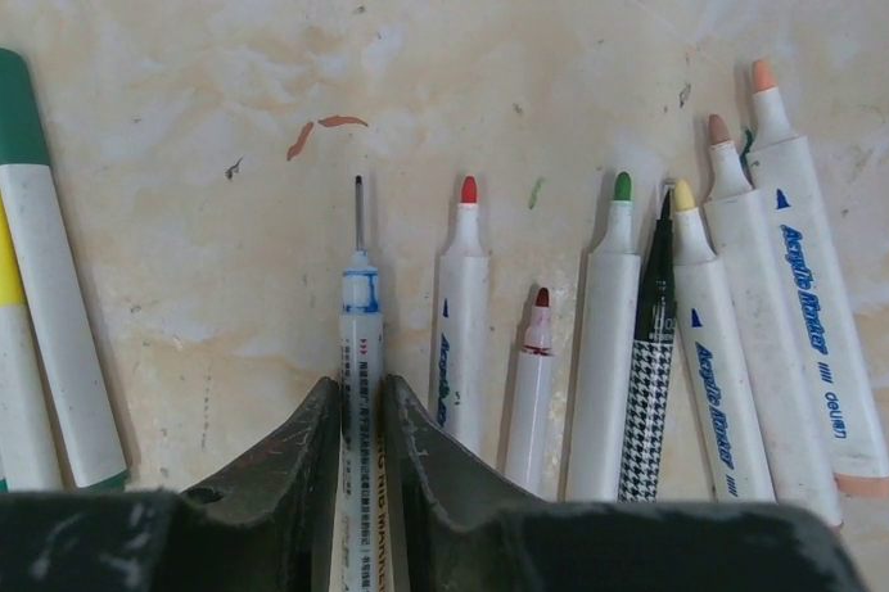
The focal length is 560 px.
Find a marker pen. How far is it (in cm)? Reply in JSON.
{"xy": [780, 159], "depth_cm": 13.2}
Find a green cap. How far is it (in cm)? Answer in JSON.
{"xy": [1, 71], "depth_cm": 14.2}
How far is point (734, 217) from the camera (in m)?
0.134
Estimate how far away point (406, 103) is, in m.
0.144
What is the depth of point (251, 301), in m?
0.151
